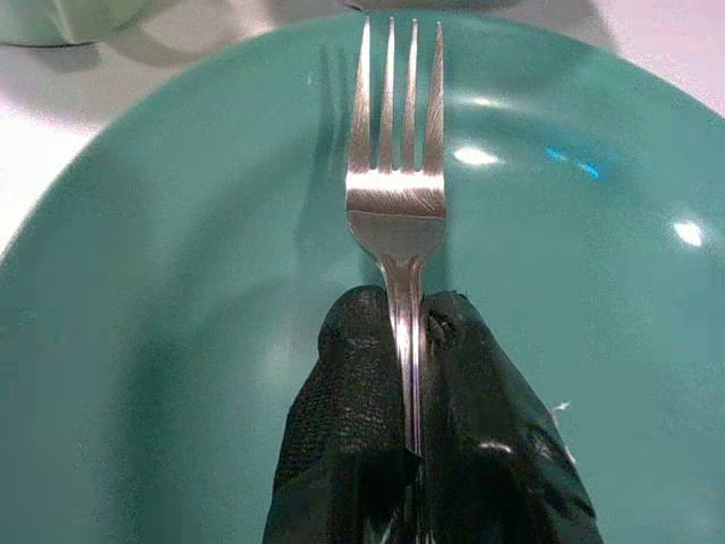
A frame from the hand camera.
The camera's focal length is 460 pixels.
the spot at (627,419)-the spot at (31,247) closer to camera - the spot at (31,247)
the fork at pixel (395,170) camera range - 11.2 cm
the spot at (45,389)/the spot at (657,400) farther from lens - the spot at (657,400)
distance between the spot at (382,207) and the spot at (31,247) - 7.4 cm
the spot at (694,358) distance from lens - 12.2 cm
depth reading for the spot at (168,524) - 9.1 cm
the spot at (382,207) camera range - 10.7 cm
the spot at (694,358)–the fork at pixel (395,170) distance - 9.4 cm
